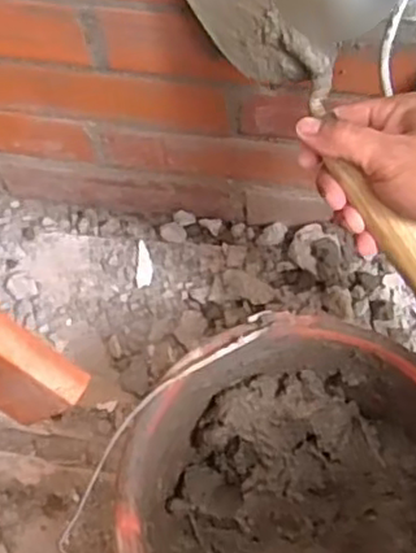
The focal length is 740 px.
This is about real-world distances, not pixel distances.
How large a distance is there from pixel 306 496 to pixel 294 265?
233 mm

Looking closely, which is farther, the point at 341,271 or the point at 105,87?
the point at 341,271

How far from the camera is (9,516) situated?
0.632m

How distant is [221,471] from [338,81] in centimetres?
29.9

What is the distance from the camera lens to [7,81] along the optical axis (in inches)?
23.88

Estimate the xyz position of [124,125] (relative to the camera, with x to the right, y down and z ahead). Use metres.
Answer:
(-0.071, -0.129, 0.636)

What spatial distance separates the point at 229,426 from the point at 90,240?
291 mm

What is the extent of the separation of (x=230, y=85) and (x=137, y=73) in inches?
2.82

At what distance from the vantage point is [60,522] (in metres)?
0.625

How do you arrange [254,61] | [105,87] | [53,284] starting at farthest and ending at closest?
[53,284], [105,87], [254,61]

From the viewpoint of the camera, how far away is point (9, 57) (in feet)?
1.889

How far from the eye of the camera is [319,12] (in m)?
0.428

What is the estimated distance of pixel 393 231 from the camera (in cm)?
41.2

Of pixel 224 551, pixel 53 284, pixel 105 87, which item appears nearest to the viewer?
pixel 224 551

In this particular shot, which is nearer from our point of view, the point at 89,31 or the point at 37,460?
the point at 89,31

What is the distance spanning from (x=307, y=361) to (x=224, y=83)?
0.707 ft

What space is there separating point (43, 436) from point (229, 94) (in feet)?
1.093

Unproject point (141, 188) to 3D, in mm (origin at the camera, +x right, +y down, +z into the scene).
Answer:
(-64, -84, 715)

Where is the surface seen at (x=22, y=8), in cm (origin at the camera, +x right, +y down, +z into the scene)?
(-12.9, -18.8, 52.5)

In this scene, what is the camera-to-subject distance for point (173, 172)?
684 mm

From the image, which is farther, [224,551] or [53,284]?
[53,284]

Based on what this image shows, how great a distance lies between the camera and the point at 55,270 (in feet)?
2.384

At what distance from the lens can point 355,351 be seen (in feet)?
1.700
